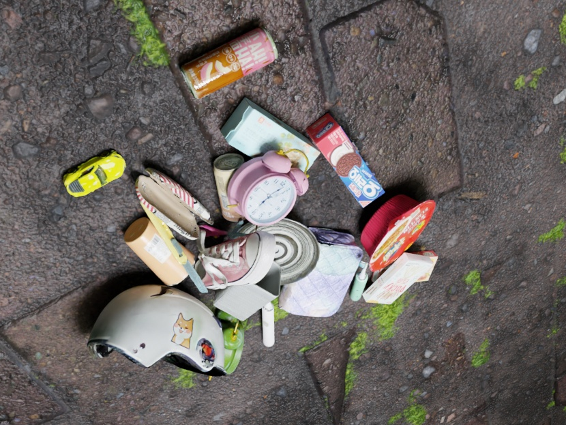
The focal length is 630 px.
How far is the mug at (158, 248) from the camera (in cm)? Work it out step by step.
Edges: (127, 227), (187, 277)
Real span ≈ 14.2 cm
Span in pixels = √((187 - 127)² + (277 - 227)²) = 78 px
Depth = focal length · real span / span in pixels = 630 · 14.2 / 78 = 114.7 cm
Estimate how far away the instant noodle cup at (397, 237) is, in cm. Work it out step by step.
Edges: (435, 202), (369, 268)
Real span ≈ 19.5 cm
Span in pixels = √((435 - 369)² + (268 - 202)²) = 93 px
Depth = focal length · real span / span in pixels = 630 · 19.5 / 93 = 132.1 cm
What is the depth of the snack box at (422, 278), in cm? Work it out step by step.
Edges: (373, 273), (430, 277)
Real span ≈ 13.2 cm
Span in pixels = √((430 - 373)² + (277 - 273)²) = 57 px
Depth = focal length · real span / span in pixels = 630 · 13.2 / 57 = 145.9 cm
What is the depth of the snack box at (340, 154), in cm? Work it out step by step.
Edges: (316, 120), (375, 199)
Real span ≈ 18.9 cm
Span in pixels = √((375 - 316)² + (199 - 120)²) = 99 px
Depth = focal length · real span / span in pixels = 630 · 18.9 / 99 = 120.3 cm
